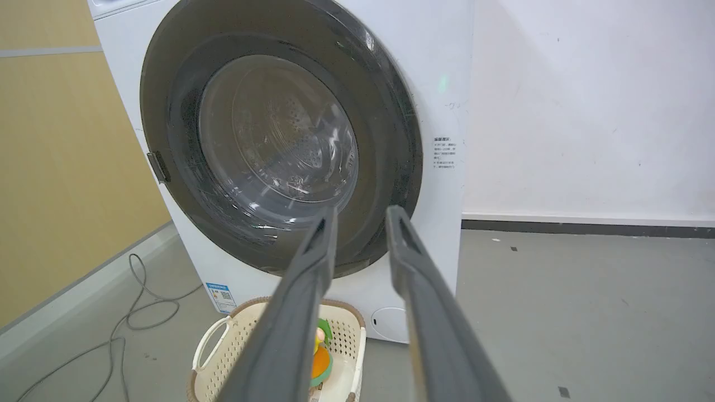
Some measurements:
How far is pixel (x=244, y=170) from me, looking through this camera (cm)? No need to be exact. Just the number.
54
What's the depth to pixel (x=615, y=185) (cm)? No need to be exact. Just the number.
80
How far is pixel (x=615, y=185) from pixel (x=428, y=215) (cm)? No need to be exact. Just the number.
77
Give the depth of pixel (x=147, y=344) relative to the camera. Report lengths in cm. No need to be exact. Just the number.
71
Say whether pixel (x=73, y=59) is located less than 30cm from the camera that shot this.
no
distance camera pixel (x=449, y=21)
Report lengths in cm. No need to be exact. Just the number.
32
